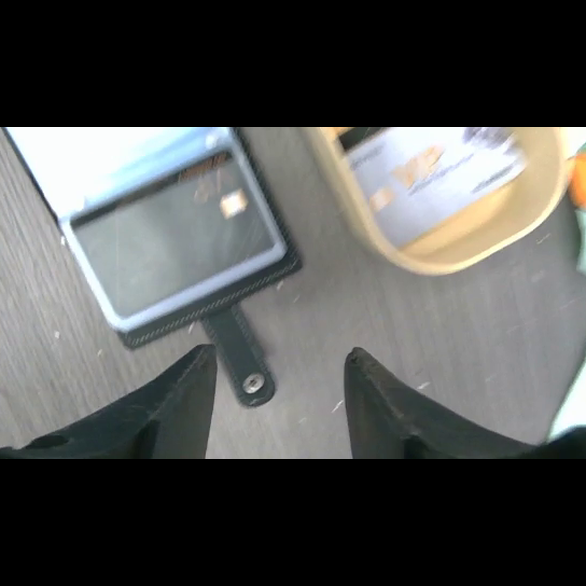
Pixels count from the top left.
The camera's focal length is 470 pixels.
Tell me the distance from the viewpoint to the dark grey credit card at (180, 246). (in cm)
22.5 cm
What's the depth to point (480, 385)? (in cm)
27.4 cm
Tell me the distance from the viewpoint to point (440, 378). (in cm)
27.0 cm
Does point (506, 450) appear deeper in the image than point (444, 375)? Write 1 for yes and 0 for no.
0
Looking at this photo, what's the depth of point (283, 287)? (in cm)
25.0 cm
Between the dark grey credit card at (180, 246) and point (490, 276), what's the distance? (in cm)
17.1 cm
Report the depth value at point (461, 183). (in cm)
23.9 cm
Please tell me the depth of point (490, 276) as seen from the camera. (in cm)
26.4 cm
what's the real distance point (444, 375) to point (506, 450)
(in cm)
21.4 cm
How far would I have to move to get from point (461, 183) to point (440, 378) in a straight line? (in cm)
11.0 cm
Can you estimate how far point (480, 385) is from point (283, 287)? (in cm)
13.1 cm
